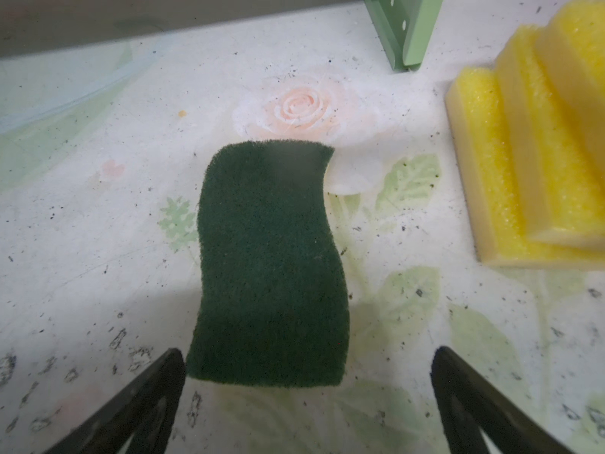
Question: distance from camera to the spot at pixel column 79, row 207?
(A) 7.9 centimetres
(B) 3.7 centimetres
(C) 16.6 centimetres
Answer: C

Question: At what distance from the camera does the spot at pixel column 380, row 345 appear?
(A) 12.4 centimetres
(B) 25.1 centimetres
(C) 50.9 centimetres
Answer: A

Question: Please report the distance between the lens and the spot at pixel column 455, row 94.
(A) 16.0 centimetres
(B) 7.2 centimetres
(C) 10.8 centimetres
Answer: A

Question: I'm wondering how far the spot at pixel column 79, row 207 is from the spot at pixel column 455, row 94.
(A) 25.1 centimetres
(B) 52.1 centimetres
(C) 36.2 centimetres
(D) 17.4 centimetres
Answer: A

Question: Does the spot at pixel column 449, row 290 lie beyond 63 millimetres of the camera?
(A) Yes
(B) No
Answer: A

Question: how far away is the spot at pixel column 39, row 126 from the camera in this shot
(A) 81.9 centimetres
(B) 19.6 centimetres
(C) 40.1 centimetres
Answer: B

